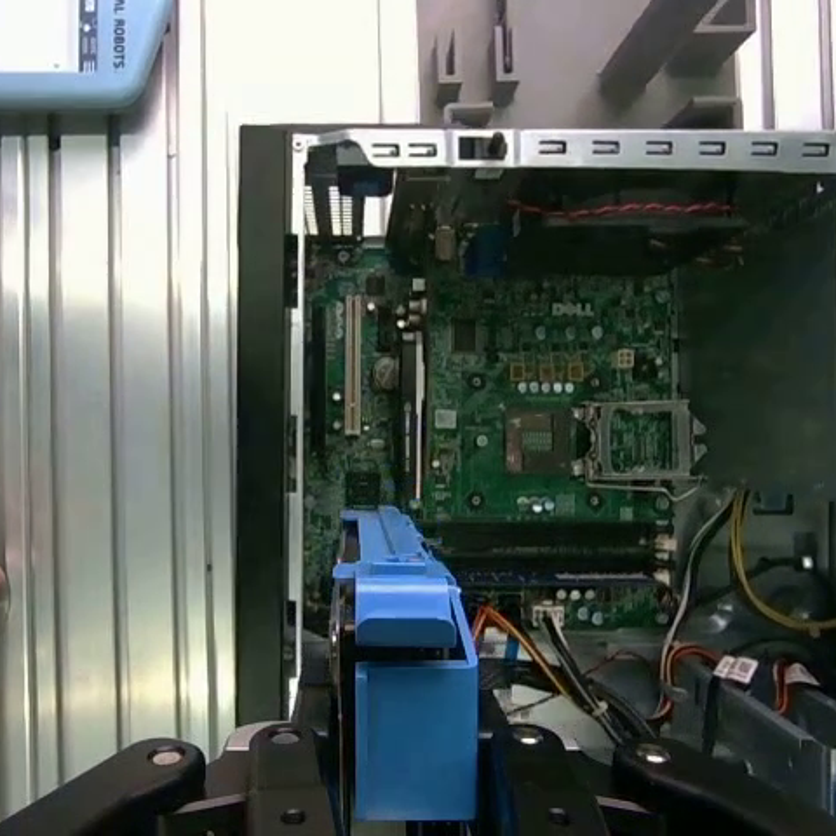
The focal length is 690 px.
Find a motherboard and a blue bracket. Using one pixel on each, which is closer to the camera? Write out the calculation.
Motherboard: pixel (502, 408), depth ≈ 43.5 cm
Blue bracket: pixel (413, 704), depth ≈ 12.0 cm
Depths: 12.0 < 43.5
Answer: blue bracket
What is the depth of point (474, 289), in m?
0.437
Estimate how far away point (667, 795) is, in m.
0.103
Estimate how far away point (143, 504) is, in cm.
45.5
